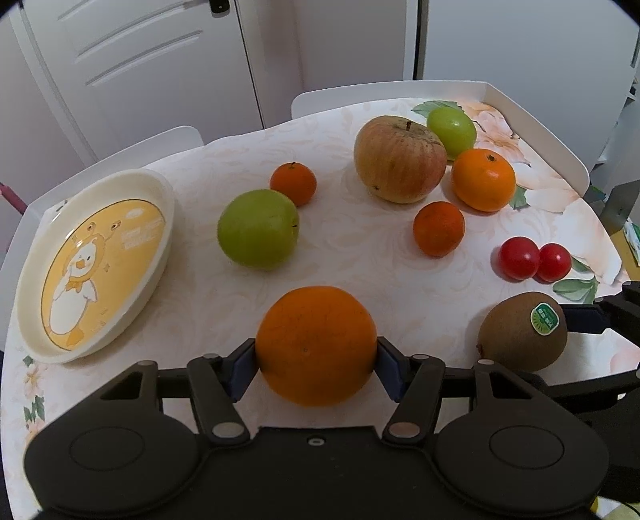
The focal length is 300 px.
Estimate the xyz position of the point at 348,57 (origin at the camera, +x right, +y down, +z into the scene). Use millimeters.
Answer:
(68, -464, 506)

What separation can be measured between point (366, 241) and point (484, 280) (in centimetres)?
9.2

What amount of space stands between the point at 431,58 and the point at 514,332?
1.304 ft

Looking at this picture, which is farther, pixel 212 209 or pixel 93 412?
pixel 212 209

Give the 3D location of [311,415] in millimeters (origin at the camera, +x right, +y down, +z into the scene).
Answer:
(-3, 78, 156)

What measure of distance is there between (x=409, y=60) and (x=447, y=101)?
0.09 meters

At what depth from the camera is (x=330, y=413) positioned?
0.511 ft

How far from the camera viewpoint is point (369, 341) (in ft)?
0.42

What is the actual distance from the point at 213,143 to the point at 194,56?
0.88m

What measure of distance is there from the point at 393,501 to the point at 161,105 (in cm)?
128.2

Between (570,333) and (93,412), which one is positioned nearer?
(93,412)

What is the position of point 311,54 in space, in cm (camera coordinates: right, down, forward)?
(-1.4, -69.7, 74.4)

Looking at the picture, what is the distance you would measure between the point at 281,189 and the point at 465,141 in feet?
0.57

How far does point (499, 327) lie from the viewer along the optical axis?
0.15m

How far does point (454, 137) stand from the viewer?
22.7cm

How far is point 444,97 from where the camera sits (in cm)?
30.3

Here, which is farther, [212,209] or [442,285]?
[212,209]

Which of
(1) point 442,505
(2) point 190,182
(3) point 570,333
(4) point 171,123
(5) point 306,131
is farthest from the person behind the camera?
(4) point 171,123

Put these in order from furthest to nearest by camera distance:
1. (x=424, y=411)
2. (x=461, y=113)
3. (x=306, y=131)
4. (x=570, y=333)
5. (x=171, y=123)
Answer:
(x=171, y=123), (x=306, y=131), (x=461, y=113), (x=570, y=333), (x=424, y=411)

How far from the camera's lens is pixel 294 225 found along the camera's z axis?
18.9cm

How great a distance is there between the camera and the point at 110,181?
9.69 inches

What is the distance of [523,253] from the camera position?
171 millimetres

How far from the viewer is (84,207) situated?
246mm
